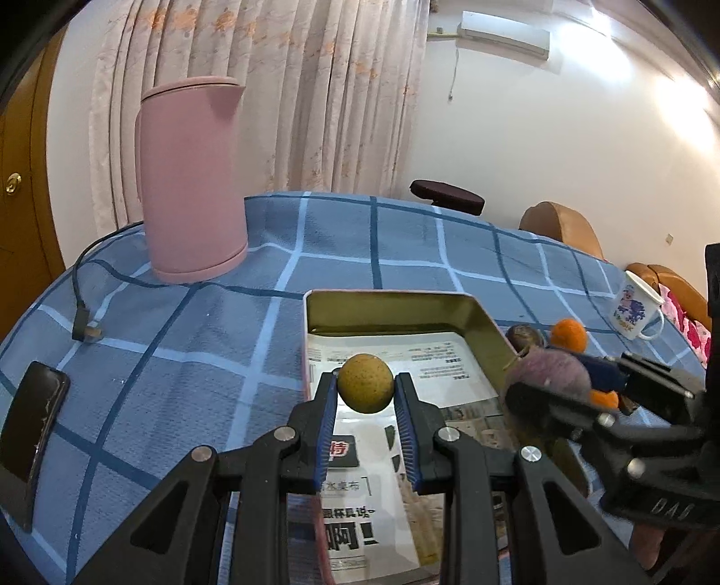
Q: How far is the point at (338,483) from where the picture was taken?
A: 13.4 centimeters
Q: Say the depth of the point at (271,169).
A: 107.3 centimeters
Q: Is the point at (204,142) at less than 10 centimeters from the camera?
A: no
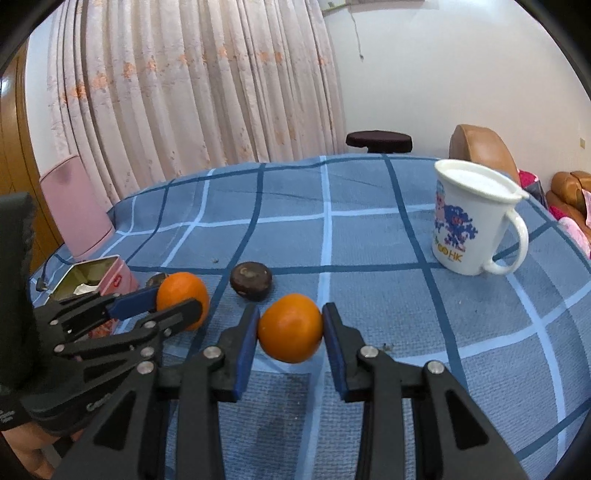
Q: How far is the point at (238,106) from where the picture was taken?
A: 117.5 centimeters
Q: Say the depth of the point at (350,115).
A: 208.4 centimeters
Q: Is the point at (216,220) at less than 69 centimeters from the camera?
A: yes
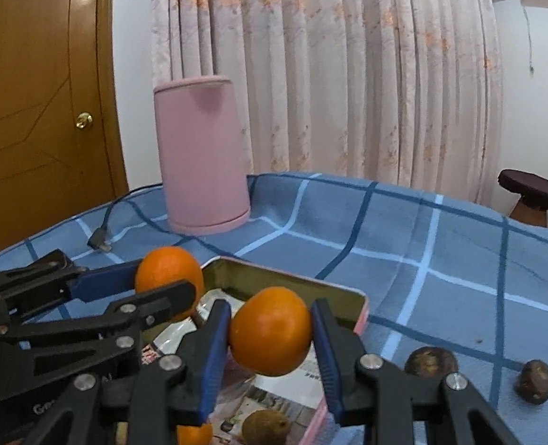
Q: How far is the point at (412,19) from where the picture was taken?
A: 113.6 centimeters
Q: Say the depth of the point at (322,92).
A: 116.5 centimeters
Q: Is the point at (491,120) at less than 69 centimeters from the camera?
A: no
